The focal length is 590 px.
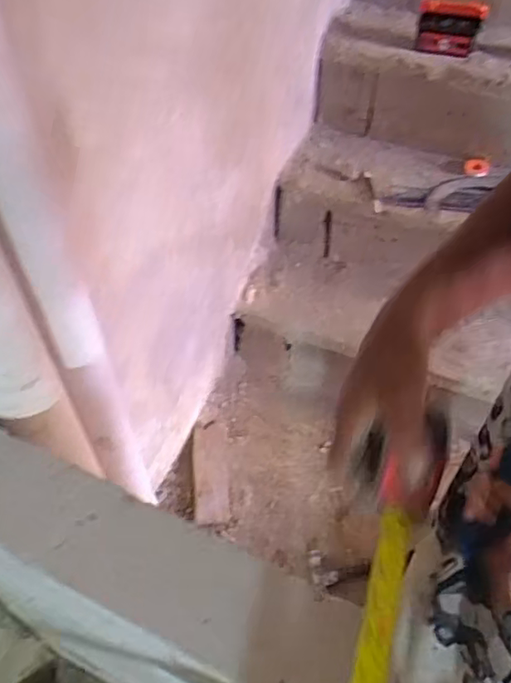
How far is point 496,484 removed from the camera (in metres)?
0.346

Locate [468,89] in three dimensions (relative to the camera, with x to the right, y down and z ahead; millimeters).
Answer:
(491, -584, 1373)

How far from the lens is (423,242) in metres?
1.423

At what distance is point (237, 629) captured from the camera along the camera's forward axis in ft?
1.629

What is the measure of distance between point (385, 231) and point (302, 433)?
0.544 m

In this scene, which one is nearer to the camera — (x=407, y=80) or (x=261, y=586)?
(x=261, y=586)

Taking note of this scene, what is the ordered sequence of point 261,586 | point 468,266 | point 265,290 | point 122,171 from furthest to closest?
point 265,290 → point 122,171 → point 261,586 → point 468,266

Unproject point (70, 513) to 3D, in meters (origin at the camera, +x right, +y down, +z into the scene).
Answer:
(-0.174, 0.161, 0.551)

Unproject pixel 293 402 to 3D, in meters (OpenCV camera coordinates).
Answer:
(0.099, 0.160, 1.567)

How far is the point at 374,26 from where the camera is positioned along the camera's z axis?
149.9cm

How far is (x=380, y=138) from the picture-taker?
58.92 inches

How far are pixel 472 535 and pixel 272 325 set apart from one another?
114.9 centimetres

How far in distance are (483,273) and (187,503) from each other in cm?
114.3

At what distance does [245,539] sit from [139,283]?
669mm

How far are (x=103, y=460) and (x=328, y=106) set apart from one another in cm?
110.9

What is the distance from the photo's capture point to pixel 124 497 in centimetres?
56.6

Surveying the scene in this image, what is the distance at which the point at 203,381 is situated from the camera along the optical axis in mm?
1477

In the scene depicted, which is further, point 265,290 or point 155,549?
point 265,290

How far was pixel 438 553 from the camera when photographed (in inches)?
16.13

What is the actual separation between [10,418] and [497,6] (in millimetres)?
1364

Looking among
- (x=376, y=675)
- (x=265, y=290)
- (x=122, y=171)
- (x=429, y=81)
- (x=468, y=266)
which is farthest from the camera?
(x=265, y=290)

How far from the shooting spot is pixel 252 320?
1505 mm

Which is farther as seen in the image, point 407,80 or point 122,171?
point 407,80
